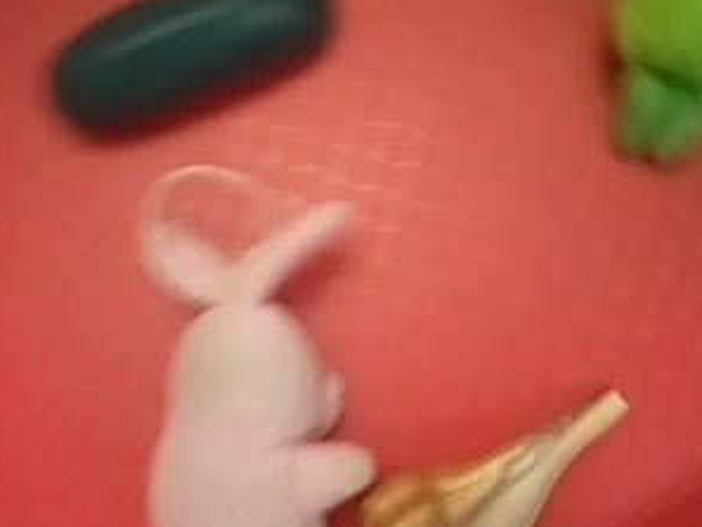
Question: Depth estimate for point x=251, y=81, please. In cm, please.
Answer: approximately 20.7 cm

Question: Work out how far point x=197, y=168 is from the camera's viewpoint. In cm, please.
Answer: approximately 20.4 cm

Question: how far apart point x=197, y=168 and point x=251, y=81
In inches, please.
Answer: approximately 1.0 in

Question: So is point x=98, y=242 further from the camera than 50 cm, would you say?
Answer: nope

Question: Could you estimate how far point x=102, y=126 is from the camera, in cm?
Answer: approximately 19.7 cm

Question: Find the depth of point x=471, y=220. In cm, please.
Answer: approximately 20.0 cm

